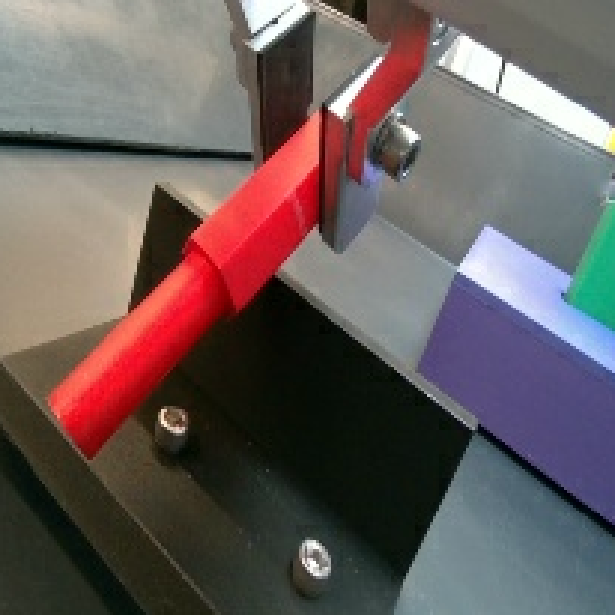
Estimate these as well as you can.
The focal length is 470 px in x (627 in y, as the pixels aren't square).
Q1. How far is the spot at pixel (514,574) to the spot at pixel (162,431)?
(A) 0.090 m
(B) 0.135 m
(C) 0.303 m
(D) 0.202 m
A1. B

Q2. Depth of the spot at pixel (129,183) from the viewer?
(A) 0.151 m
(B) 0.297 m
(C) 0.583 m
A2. B

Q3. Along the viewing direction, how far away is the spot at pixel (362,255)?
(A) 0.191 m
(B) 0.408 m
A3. B

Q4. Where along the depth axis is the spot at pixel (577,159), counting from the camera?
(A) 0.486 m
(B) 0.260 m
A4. A

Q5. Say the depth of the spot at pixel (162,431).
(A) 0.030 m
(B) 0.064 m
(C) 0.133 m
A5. C

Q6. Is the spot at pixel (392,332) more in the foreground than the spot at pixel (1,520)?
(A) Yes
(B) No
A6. B

